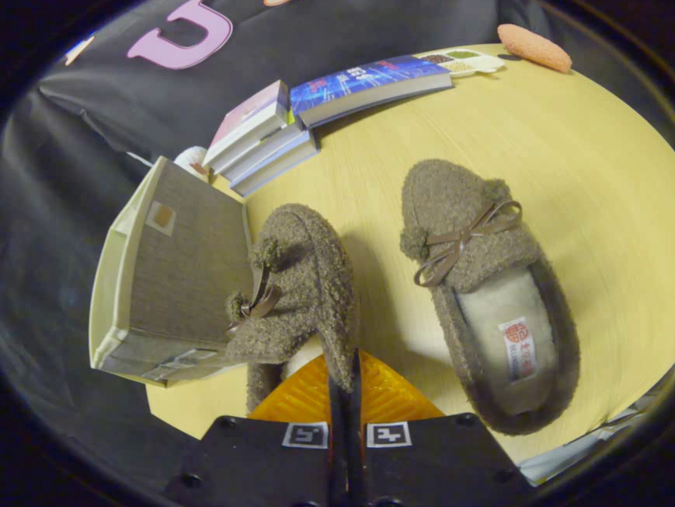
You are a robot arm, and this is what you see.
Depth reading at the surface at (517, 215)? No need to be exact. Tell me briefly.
It's roughly 122 mm from the lens.
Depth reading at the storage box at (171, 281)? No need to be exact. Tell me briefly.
It's roughly 177 mm from the lens.
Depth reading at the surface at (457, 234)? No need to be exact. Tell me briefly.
It's roughly 141 mm from the lens.
